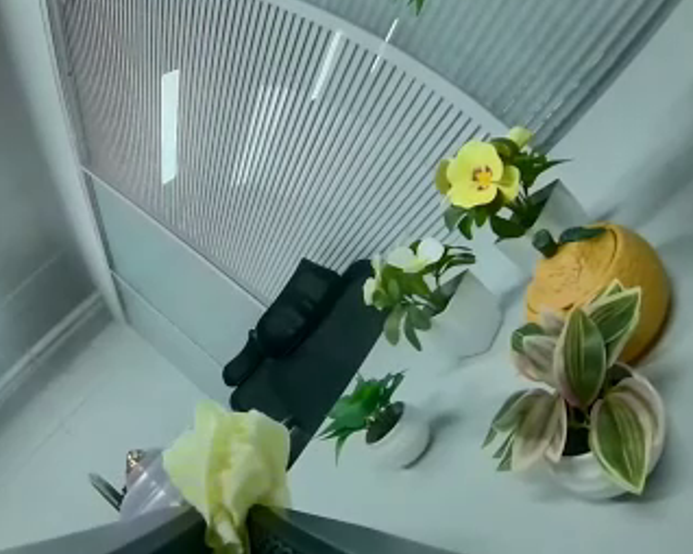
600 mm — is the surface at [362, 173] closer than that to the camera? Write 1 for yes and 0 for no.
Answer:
0
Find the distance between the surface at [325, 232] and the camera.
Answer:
1060 mm
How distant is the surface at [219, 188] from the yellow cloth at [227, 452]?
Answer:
1207 mm
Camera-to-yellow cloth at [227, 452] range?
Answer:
89 mm
